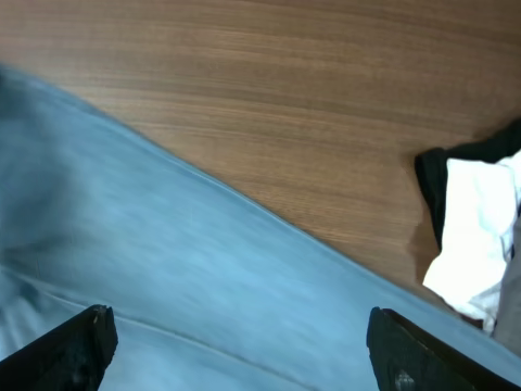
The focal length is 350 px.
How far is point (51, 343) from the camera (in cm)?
6.9
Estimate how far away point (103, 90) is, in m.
0.456
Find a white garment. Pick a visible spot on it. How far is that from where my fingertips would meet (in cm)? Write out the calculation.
Where the fingertips would meet: pixel (240, 323), depth ≈ 9.5 cm
White garment: pixel (486, 186), depth ≈ 38.3 cm
Forward = object depth - fingertip depth = 38.3 - 9.5 = 28.8 cm
Right of the fingertips ≈ 27.0 cm
Down from the fingertips ≈ -4.4 cm
Total distance = sqrt(forward^2 + right^2 + down^2) = sqrt(28.8^2 + 27.0^2 + (-4.4)^2) = 39.7 cm
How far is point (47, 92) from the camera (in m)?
0.461
